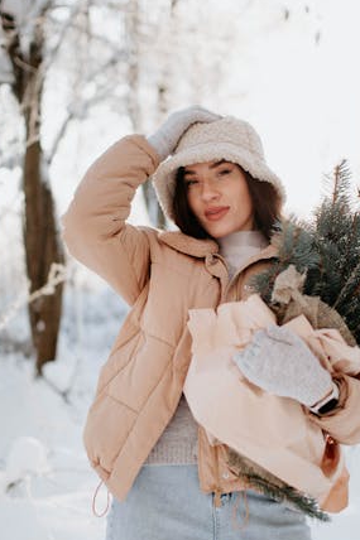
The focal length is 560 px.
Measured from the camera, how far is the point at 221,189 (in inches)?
63.1

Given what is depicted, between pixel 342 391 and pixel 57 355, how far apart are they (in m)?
5.30

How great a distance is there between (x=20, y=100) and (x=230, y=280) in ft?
15.1

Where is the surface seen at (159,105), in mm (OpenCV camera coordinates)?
(-225, -1868, 6667)

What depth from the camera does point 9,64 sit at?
5.46 metres

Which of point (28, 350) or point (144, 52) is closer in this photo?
point (144, 52)

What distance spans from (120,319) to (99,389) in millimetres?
10495

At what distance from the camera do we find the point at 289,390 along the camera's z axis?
1018 mm

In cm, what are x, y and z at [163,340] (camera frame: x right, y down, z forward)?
(-4, 17, 135)

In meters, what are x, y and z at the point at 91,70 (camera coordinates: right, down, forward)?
(-0.88, -2.00, 5.93)

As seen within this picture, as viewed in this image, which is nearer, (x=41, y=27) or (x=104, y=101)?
(x=41, y=27)

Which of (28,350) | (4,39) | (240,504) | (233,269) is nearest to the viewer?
(240,504)

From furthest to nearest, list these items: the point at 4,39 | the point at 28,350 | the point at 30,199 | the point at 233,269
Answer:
1. the point at 28,350
2. the point at 30,199
3. the point at 4,39
4. the point at 233,269

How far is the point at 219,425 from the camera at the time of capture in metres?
1.08

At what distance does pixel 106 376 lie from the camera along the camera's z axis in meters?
1.38

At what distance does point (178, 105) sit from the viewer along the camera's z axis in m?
6.89

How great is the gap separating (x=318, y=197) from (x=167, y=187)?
58 centimetres

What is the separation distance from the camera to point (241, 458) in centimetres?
115

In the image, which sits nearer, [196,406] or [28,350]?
[196,406]

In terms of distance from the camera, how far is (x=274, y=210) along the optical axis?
66.6 inches

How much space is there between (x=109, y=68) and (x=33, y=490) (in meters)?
4.18

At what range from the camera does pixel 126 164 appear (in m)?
1.46

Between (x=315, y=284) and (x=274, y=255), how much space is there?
148mm
